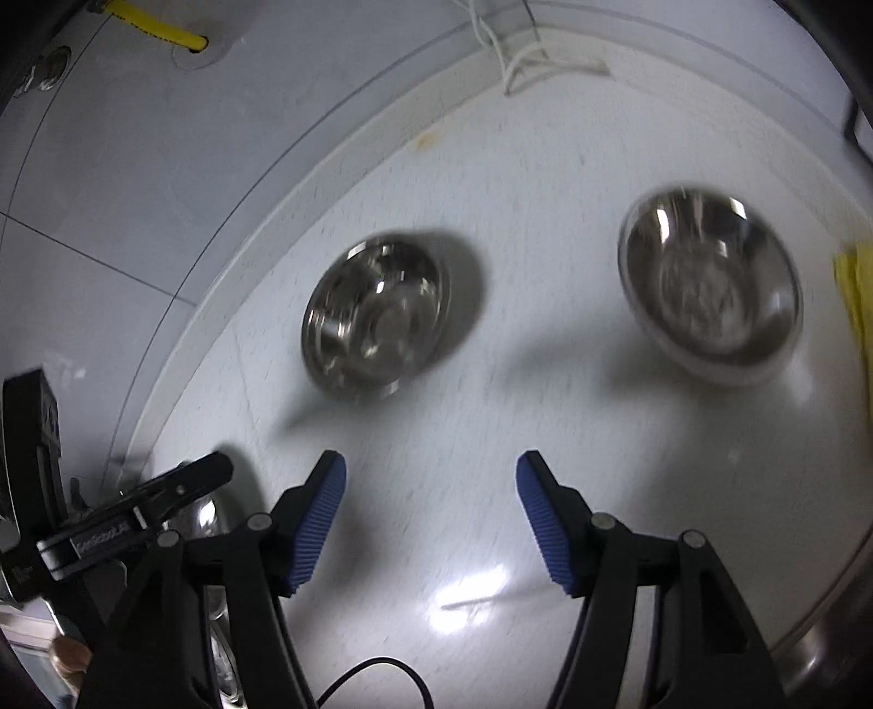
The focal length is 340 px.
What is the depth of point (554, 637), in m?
0.16
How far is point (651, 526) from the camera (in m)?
0.16
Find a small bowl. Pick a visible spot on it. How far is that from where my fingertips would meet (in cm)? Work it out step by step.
Where the fingertips would meet: at (436, 457), depth ≈ 12.9 cm
Small bowl: at (377, 311), depth ≈ 27.9 cm
Forward = object depth − fingertip depth = 27.9 − 12.9 = 15.0 cm
Right of the fingertips ≈ -4.8 cm
Down from the fingertips ≈ -8.0 cm
Distance = √(forward² + right² + down²) = √(15.0² + (-4.8)² + (-8.0)²) = 17.7 cm
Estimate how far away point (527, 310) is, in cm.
23.1
